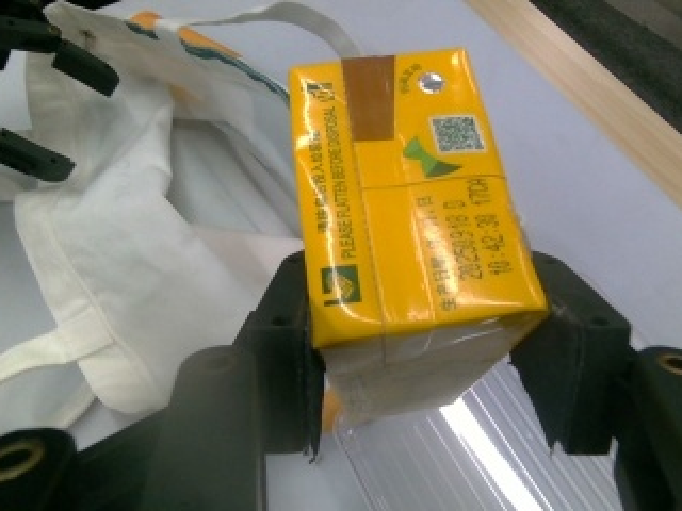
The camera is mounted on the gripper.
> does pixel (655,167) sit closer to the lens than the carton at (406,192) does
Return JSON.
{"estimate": false}
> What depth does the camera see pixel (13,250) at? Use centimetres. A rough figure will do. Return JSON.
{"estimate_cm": 37}
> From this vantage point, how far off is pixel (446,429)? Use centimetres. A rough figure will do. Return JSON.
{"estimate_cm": 29}
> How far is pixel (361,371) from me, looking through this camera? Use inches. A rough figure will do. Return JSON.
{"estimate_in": 4}
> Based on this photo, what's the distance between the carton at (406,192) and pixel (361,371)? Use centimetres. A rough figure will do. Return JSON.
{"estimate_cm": 4}
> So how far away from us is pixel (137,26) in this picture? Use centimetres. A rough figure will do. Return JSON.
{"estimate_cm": 32}
